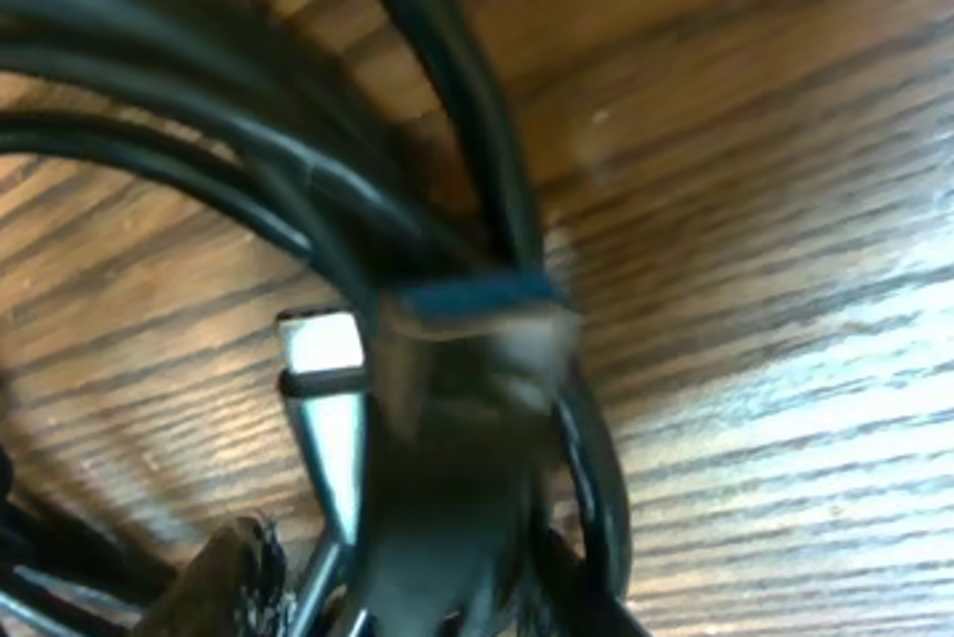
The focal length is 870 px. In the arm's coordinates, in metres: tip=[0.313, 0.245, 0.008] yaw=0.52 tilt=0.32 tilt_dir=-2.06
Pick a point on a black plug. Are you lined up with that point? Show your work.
Black plug: at (462, 387)
Spot straight below the gripper: (411, 569)
Offset right in the image ~ 0.005 m
Offset up in the image ~ 0.032 m
Image right, in the arm's axes = (cos(yaw), sin(yaw)) = (cos(0.52), sin(0.52)) = (0.868, 0.497)
Image up, in the arm's axes = (-sin(yaw), cos(yaw)) = (-0.497, 0.868)
Move = offset right * image right + offset up * image up = 0.005 * (0.868, 0.497) + 0.032 * (-0.497, 0.868) = (-0.012, 0.030) m
Goal = tip + move = (0.313, 0.245) + (-0.012, 0.030) = (0.301, 0.275) m
Length of the move = sqrt((-0.012)**2 + 0.030**2) = 0.032 m
Lined up (within 0.02 m)? 0.032 >= 0.02, so no
